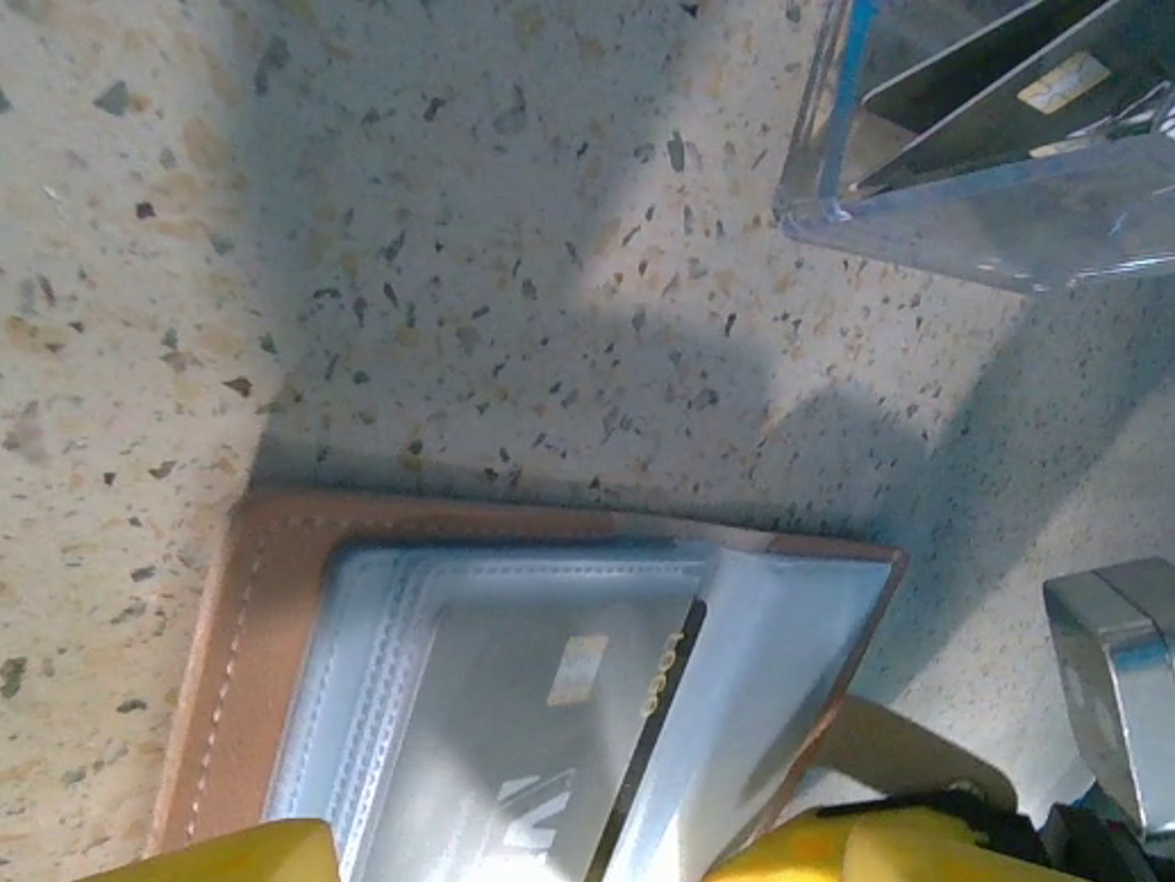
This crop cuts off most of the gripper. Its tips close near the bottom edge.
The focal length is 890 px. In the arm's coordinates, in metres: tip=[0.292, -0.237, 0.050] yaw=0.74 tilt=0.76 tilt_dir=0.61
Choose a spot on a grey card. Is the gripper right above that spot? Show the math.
Grey card: pixel (519, 728)
Spot straight below the gripper: (433, 731)
Gap right in the picture ≈ 0.014 m
Gap up in the picture ≈ -0.009 m
Picture right, in the arm's axes = (cos(yaw), sin(yaw)) = (cos(0.74), sin(0.74)) = (0.738, 0.674)
Picture up, in the arm's axes = (-sin(yaw), cos(yaw)) = (-0.674, 0.738)
Move = gap right × picture right + gap up × picture up = 0.014 × (0.738, 0.674) + (-0.009) × (-0.674, 0.738) = (0.016, 0.003) m
Target = tip + move = (0.292, -0.237) + (0.016, 0.003) = (0.308, -0.234) m
Length of the move = √(0.016² + 0.003²) = 0.016 m
Lined up (within 0.02 m)? 0.016 < 0.02, so yes
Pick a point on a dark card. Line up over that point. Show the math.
Dark card: pixel (628, 771)
Spot straight below the gripper: (433, 731)
Gap right in the picture ≈ 0.036 m
Gap up in the picture ≈ -0.034 m
Picture right, in the arm's axes = (cos(yaw), sin(yaw)) = (cos(0.74), sin(0.74)) = (0.738, 0.674)
Picture up, in the arm's axes = (-sin(yaw), cos(yaw)) = (-0.674, 0.738)
Move = gap right × picture right + gap up × picture up = 0.036 × (0.738, 0.674) + (-0.034) × (-0.674, 0.738) = (0.049, -0.001) m
Target = tip + move = (0.292, -0.237) + (0.049, -0.001) = (0.341, -0.238) m
Length of the move = √(0.049² + (-0.001)²) = 0.049 m
Already lined up (within 0.02 m)? 0.049 ≥ 0.02, so no
